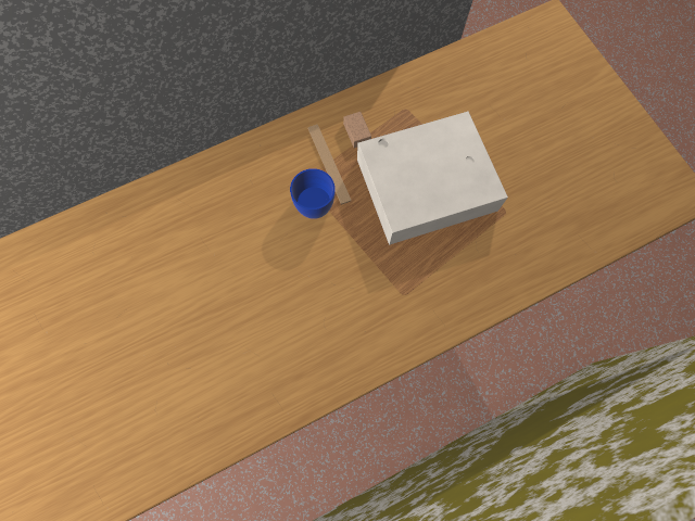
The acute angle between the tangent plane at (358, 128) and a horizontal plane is 0 deg.
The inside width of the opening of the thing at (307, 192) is 0.07 meters.
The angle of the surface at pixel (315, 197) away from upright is 90 deg.
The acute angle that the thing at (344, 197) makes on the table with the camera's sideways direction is 68 deg.
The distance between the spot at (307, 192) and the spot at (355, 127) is 0.16 meters.
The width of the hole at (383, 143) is 0.02 meters.
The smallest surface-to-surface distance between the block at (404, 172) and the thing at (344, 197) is 0.04 meters.
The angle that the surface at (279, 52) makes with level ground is 90 deg.
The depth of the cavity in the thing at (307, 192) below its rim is 0.06 meters.
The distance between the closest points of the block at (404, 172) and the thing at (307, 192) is 0.07 meters.
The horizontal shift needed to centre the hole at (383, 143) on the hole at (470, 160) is 0.16 meters.
